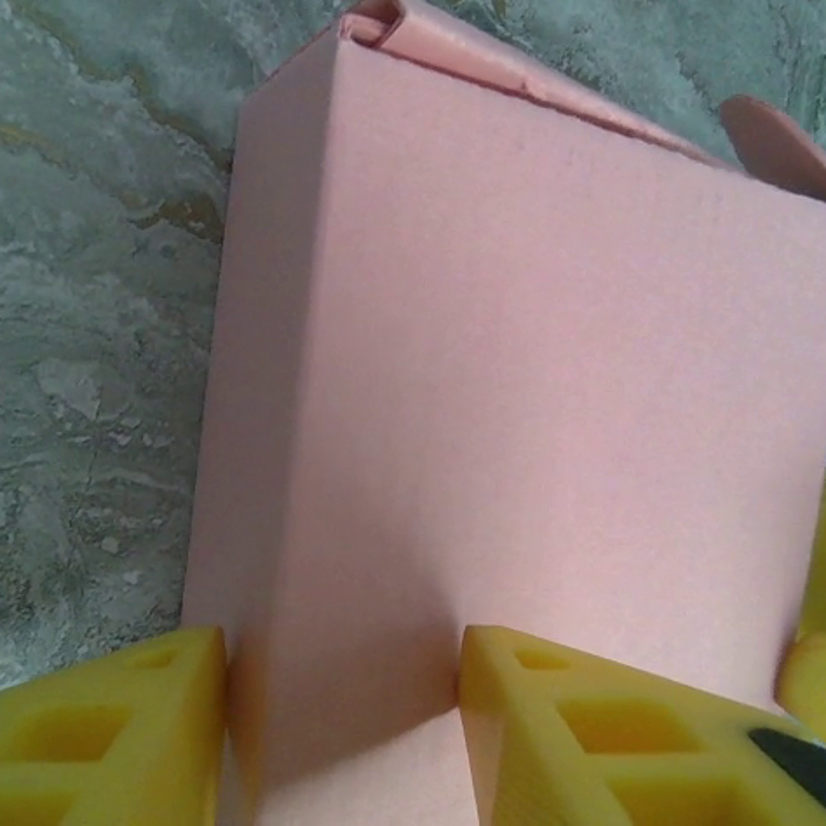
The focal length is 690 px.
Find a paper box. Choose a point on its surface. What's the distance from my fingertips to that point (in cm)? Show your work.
Where the fingertips would meet: pixel (344, 666), depth ≈ 9.3 cm
Paper box: pixel (528, 342), depth ≈ 9.2 cm
Forward = object depth - fingertip depth = 9.2 - 9.3 = -0.1 cm
Right of the fingertips ≈ 2.5 cm
Down from the fingertips ≈ -4.4 cm
Distance = sqrt(forward^2 + right^2 + down^2) = sqrt((-0.1)^2 + 2.5^2 + (-4.4)^2) = 5.1 cm
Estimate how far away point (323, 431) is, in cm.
8.0
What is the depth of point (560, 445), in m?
0.097
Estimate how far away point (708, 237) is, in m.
0.106
